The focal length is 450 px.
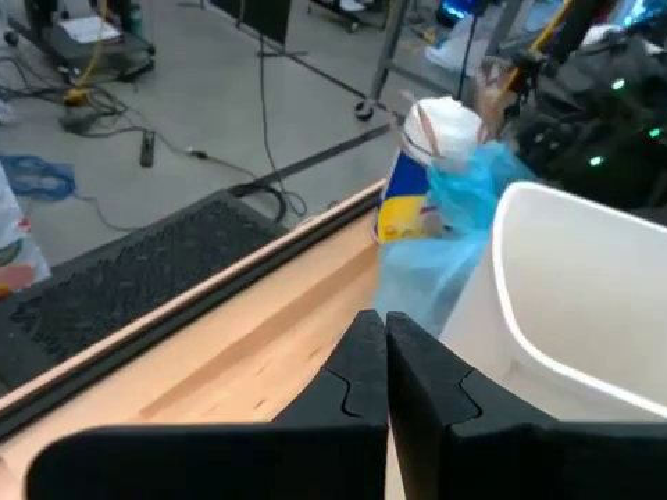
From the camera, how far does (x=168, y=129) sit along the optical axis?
231.6cm

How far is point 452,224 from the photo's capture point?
1.763 feet

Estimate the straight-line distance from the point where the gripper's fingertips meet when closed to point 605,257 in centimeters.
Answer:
31.0

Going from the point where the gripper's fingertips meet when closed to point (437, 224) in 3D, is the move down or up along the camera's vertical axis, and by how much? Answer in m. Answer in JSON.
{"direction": "up", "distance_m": 0.055}

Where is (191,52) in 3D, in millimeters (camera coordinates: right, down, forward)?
(-962, -1339, 3063)

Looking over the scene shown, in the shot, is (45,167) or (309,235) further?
(45,167)

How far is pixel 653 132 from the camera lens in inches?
17.88

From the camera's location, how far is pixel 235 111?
258.3 cm

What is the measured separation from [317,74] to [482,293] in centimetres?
322.4

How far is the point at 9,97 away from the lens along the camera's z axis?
2.239 meters

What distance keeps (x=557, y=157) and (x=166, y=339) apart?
0.483 meters

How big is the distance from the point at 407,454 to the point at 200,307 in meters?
0.494

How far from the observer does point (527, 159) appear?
20.29 inches

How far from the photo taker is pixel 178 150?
219.9cm

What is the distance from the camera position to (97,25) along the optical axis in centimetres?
264.6

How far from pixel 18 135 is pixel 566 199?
2378mm

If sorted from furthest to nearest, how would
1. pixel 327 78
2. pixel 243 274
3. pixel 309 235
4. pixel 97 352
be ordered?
pixel 327 78 → pixel 309 235 → pixel 243 274 → pixel 97 352

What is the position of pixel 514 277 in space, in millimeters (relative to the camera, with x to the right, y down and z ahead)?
(150, 22, 366)

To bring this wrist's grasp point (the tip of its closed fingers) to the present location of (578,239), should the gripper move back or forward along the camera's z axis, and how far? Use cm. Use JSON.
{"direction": "forward", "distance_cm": 23.7}

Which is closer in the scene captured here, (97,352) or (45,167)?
(97,352)

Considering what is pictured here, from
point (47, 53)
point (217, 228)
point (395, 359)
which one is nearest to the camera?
point (395, 359)

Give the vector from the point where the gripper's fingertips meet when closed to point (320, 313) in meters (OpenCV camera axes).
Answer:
(-0.030, 0.061, 0.469)

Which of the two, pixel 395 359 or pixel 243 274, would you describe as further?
pixel 243 274

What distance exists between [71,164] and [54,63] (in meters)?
0.876

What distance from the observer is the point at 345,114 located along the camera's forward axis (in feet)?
9.280

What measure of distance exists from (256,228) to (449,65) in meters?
2.056

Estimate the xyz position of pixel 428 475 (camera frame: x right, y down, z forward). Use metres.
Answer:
(0.014, 0.034, 0.066)
